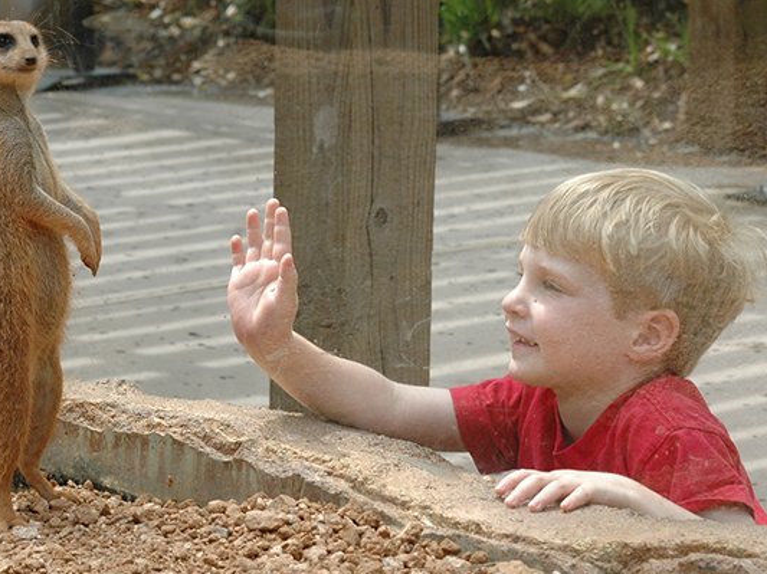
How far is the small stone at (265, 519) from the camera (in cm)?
320.2
